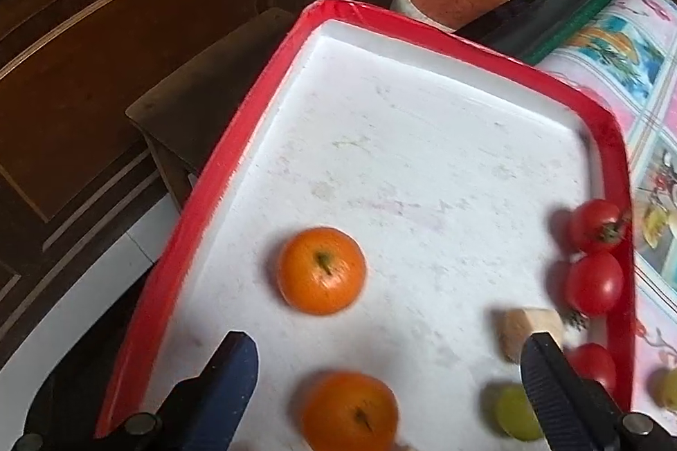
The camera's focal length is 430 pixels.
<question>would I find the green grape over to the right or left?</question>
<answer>right</answer>
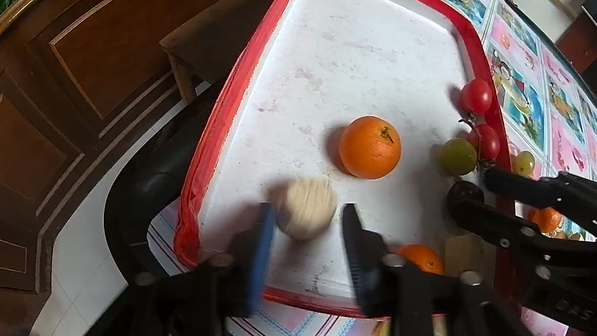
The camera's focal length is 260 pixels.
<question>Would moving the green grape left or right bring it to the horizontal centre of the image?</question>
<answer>left</answer>
